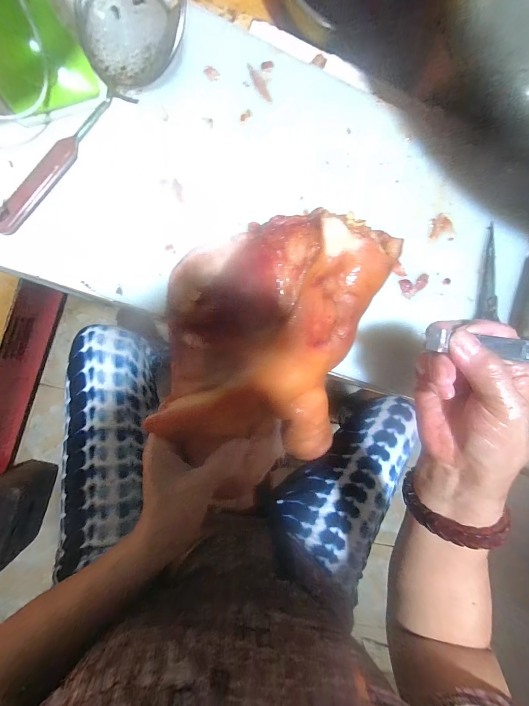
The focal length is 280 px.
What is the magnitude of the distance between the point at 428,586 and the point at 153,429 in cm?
28.6

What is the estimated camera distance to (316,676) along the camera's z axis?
0.645ft

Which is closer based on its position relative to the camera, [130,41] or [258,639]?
[258,639]

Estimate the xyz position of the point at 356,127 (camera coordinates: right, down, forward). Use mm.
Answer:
(109, -265, 320)

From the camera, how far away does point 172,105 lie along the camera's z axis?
29.2 centimetres

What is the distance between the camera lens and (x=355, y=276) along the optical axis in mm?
233

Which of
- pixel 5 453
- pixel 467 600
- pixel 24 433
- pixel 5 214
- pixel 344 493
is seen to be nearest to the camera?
pixel 467 600

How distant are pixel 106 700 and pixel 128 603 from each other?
63 millimetres

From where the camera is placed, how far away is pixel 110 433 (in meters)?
0.405

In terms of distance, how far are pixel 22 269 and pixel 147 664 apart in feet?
1.181

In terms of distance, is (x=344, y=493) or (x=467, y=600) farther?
(x=344, y=493)

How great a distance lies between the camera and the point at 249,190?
308 millimetres

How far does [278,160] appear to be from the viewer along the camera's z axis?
1.020 ft

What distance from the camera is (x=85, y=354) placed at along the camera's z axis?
42.6 centimetres

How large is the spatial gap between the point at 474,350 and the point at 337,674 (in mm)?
247

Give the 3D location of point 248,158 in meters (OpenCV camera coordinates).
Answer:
(-0.018, -0.217, 0.306)

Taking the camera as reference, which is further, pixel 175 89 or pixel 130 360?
pixel 130 360

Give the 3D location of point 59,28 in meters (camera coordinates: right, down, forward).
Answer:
(-0.194, -0.309, 0.264)

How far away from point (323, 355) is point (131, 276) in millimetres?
215

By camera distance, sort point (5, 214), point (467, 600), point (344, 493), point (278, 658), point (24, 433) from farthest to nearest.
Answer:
1. point (24, 433)
2. point (344, 493)
3. point (5, 214)
4. point (467, 600)
5. point (278, 658)

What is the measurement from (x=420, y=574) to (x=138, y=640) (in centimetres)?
24.1

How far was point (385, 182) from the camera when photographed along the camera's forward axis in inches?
12.97

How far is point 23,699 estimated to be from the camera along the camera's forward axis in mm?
193
